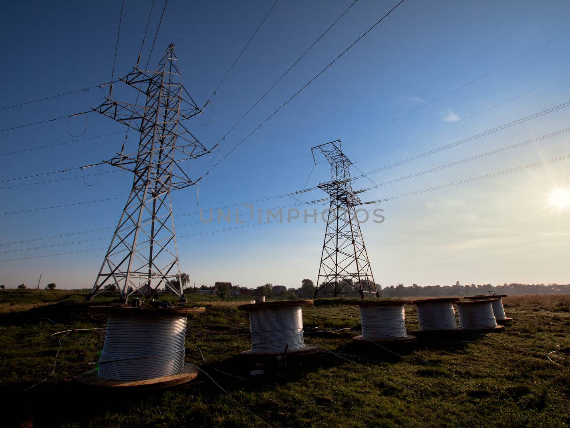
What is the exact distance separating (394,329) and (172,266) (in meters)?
10.2

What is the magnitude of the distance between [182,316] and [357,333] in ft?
24.5

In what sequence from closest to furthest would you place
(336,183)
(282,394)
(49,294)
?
(282,394) < (336,183) < (49,294)

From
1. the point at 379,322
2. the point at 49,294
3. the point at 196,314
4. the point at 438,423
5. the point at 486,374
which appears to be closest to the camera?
the point at 438,423

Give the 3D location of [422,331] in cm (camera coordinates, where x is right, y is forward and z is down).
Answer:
(507, 1052, 431)

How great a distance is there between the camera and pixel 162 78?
15146 mm

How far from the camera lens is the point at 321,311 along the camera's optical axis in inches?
825

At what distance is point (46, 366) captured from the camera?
681 cm

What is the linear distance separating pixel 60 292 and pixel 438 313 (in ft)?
164

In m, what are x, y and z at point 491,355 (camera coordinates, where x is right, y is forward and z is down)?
(5.70, 7.85, 3.92)

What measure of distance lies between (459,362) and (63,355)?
33.8 ft

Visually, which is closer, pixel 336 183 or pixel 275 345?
pixel 275 345

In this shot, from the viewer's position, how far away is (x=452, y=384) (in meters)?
5.68

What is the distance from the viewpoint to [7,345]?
923 centimetres

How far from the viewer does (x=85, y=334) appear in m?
10.8

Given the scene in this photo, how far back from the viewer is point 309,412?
4431mm

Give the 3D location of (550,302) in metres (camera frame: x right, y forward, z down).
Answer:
(26.41, 28.27, 8.83)

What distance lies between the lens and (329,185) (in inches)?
1134

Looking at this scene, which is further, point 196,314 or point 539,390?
point 196,314

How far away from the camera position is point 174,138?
49.1ft

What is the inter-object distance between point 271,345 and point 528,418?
4.72m

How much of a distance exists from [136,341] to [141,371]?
53 centimetres
